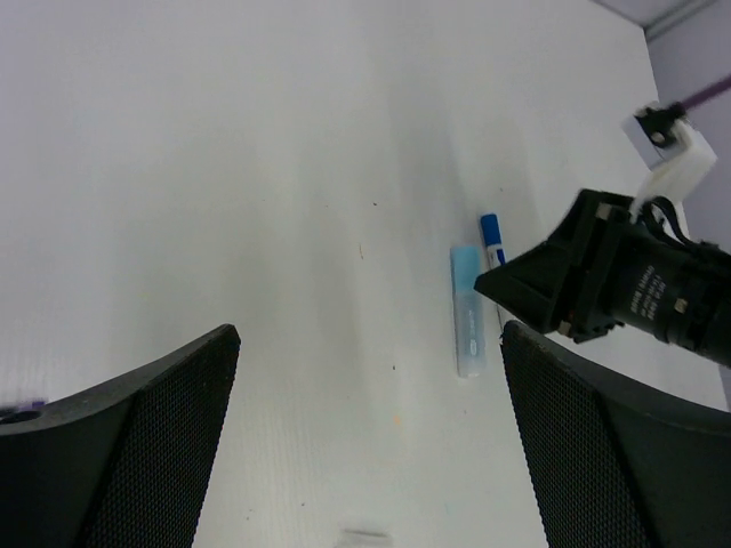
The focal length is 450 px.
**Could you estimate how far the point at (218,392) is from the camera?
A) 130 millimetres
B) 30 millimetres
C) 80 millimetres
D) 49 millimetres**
A

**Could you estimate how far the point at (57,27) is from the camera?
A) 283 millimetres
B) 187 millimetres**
A

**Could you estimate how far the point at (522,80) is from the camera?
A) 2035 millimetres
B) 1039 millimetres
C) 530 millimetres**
C

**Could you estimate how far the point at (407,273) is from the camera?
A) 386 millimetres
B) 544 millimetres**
A

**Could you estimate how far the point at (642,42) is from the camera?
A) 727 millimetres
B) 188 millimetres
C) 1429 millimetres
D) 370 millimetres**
A

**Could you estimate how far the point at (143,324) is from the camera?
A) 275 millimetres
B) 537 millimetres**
A

